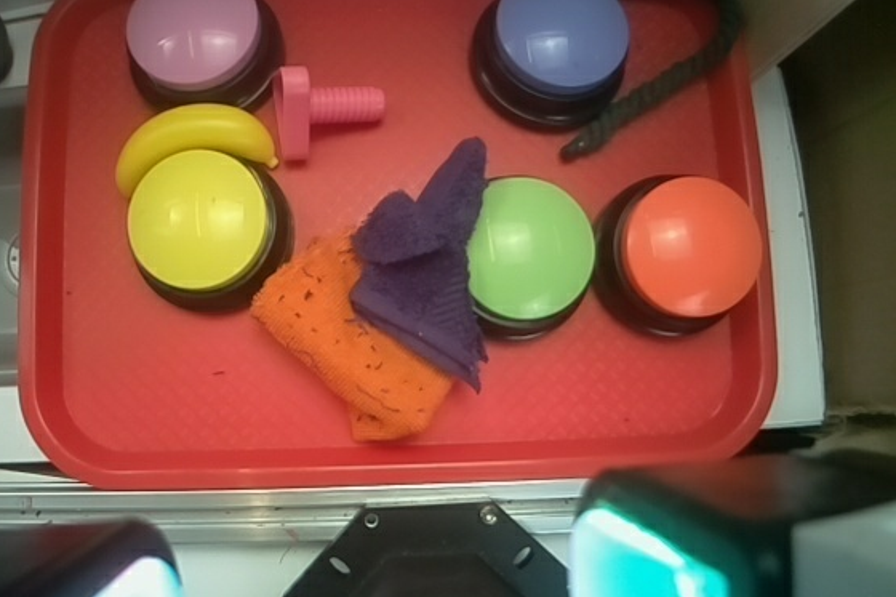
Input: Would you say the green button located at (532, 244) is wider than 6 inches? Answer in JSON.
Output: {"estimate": false}
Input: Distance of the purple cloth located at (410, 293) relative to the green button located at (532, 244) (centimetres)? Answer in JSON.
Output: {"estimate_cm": 6.3}
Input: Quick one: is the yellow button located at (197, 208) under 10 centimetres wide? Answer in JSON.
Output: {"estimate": true}
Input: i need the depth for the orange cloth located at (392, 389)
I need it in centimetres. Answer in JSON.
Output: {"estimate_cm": 25.0}
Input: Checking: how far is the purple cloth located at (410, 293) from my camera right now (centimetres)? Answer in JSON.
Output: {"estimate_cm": 25.3}
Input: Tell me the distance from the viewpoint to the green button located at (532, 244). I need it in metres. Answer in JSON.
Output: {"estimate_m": 0.251}
